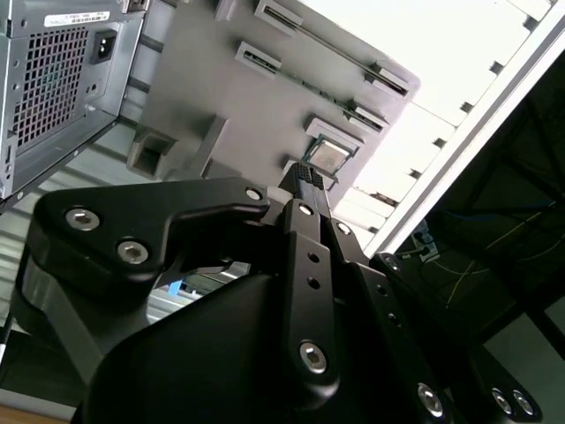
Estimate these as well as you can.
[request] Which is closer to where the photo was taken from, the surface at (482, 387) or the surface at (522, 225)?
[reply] The surface at (482, 387)
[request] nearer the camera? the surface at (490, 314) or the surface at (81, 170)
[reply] The surface at (81, 170)
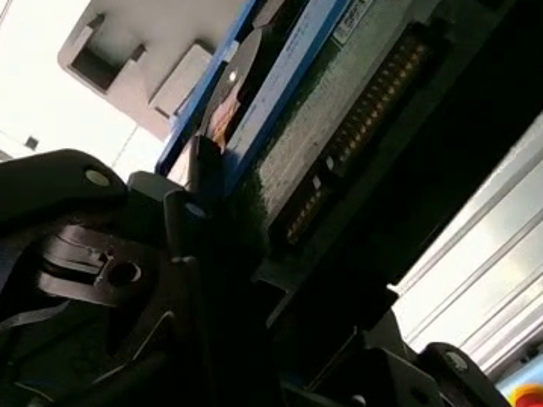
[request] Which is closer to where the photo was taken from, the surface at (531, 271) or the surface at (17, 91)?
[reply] The surface at (17, 91)
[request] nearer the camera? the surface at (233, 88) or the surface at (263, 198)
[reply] The surface at (263, 198)
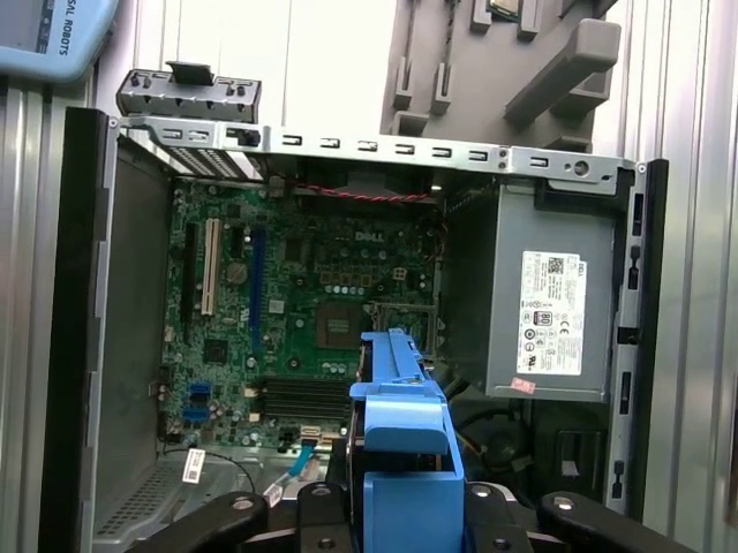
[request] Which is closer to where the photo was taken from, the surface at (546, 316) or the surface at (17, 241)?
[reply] The surface at (546, 316)
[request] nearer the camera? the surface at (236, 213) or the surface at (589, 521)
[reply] The surface at (589, 521)
